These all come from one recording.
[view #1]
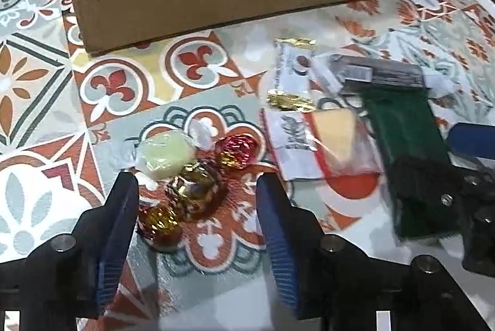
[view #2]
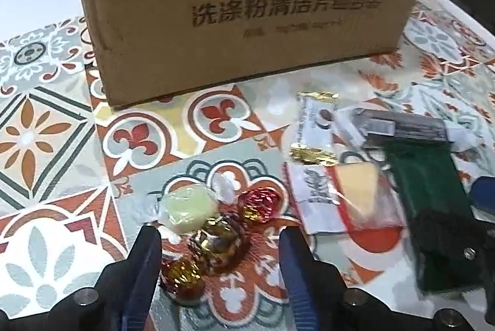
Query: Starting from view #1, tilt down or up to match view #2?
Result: up
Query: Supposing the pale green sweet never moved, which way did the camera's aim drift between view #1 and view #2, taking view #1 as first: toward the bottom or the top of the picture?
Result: the top
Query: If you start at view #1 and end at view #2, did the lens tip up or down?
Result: up
